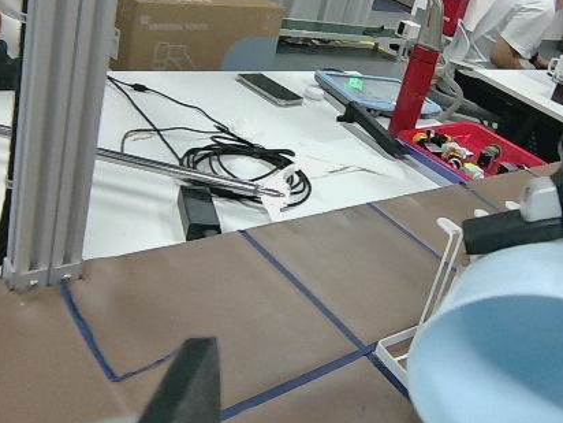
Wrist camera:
Query: In the tool frame, what is the left/right and up/down move toward the light blue cup?
A) 3.7cm left, then 3.6cm up
B) 3.7cm right, then 3.6cm up
C) 3.7cm left, then 3.6cm down
D) 3.7cm right, then 3.6cm down
Result: D)
Query: How far does the hand need to go straight ahead to be even with the light blue cup?
A) 6.2cm
B) 4.3cm
Result: A)
